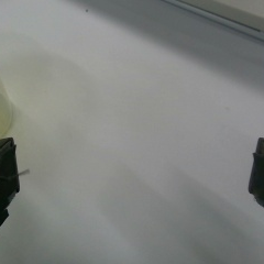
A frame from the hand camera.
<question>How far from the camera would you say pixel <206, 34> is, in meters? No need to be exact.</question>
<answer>0.19 m</answer>
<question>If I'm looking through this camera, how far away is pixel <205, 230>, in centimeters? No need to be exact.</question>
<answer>12 cm</answer>
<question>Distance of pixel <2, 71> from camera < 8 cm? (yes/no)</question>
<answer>no</answer>
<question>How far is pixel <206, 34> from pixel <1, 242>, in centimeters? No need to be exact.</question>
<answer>19 cm</answer>
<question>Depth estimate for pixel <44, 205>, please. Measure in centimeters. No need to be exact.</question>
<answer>13 cm</answer>
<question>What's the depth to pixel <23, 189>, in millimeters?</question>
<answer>135 mm</answer>
